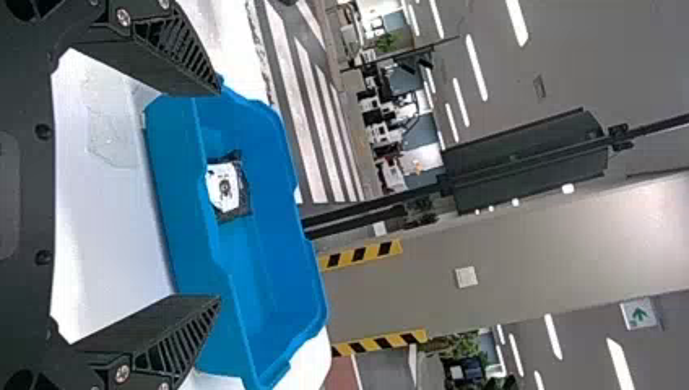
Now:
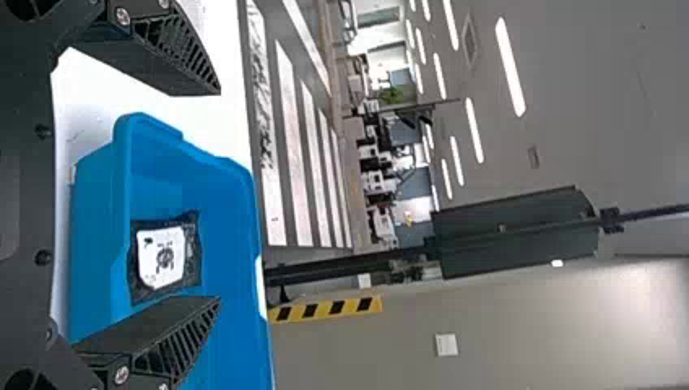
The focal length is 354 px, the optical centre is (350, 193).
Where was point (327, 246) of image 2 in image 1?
[341, 201]
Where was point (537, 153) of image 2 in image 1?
[542, 82]
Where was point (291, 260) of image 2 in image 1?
[312, 213]
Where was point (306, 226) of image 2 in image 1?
[318, 184]
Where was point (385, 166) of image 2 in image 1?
[389, 117]
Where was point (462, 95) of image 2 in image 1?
[461, 31]
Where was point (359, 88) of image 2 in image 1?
[354, 38]
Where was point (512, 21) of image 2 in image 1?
out of view
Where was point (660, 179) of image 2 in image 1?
[671, 92]
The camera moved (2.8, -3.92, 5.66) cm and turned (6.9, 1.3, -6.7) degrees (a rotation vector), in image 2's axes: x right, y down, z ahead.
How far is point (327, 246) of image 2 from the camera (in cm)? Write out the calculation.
Match in image 1: (341, 201)
Lens distortion: small
With the camera's turn undone = (341, 201) rotated by (-6.9, -1.3, 6.7) degrees = (329, 242)
Shift in y = 242 - 246 = -4 px, too small to triangulate
Depth by eye ≈ 468.5 cm
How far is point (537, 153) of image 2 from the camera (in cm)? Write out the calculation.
Match in image 1: (542, 82)
Lens distortion: small
With the camera's turn undone = (542, 82) rotated by (-6.9, -1.3, 6.7) degrees = (536, 150)
Shift in y = 150 - 153 = -3 px, too small to triangulate
Depth by eye ≈ 420.5 cm
